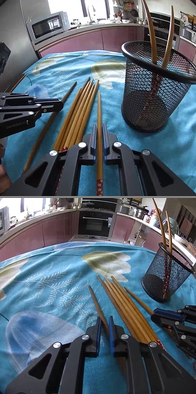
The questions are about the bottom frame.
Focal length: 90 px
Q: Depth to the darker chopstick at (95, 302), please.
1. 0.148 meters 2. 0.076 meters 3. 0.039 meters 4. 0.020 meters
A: 1.
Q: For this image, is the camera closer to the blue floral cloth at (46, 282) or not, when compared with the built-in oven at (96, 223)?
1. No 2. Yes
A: 2.
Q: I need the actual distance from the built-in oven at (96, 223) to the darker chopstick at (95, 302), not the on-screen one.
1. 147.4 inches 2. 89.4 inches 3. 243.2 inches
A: 2.
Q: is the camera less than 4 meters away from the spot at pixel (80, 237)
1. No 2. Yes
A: 2.
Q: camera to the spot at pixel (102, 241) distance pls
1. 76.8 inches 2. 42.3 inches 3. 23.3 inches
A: 1.
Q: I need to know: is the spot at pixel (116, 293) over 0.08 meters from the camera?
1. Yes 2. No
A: 1.
